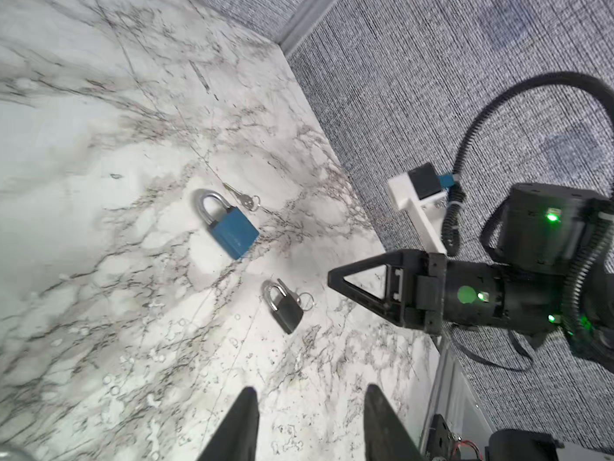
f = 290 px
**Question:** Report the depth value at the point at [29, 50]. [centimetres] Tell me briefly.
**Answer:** I'd say 24.1 cm.

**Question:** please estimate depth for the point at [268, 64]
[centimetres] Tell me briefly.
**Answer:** Its depth is about 56.3 cm.

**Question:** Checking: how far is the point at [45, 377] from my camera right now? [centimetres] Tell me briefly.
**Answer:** 16.7 cm, roughly.

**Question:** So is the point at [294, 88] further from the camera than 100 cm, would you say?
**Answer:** No.

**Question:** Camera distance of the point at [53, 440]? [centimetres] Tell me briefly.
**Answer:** 15.8 cm, roughly.

